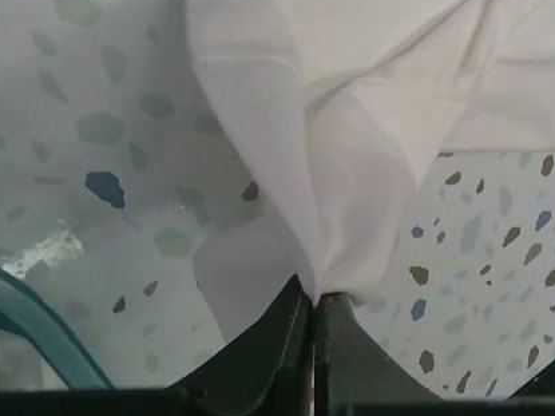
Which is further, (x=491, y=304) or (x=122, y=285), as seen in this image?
(x=491, y=304)

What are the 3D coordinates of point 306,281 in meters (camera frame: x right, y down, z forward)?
(0.008, 0.019, 0.134)

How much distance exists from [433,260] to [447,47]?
13.7cm

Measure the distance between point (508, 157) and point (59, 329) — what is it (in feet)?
0.946

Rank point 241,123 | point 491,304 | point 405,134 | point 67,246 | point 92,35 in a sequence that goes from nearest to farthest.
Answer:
point 241,123
point 92,35
point 67,246
point 405,134
point 491,304

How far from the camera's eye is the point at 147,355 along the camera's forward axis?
0.284m

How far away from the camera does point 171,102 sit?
0.827 ft

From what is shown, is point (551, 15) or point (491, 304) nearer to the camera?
point (551, 15)

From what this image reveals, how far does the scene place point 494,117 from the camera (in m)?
0.319

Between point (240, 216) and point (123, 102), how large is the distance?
0.080m

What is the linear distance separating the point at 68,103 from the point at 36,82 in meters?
0.014

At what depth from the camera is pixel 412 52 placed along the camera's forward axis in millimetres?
286

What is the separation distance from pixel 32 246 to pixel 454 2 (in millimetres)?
256

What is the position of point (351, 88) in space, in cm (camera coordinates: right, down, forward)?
(3.9, -6.3, 27.5)

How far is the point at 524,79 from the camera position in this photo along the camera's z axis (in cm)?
32.0

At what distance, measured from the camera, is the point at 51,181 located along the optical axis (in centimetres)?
24.4

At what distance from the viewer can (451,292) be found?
354 mm

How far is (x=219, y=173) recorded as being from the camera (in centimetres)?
27.0

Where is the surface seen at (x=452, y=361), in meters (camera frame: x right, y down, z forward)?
(0.129, 0.114, 0.374)

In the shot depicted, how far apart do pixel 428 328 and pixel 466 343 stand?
0.043 meters

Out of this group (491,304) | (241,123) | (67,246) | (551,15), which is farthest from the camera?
(491,304)

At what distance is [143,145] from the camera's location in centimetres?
25.3
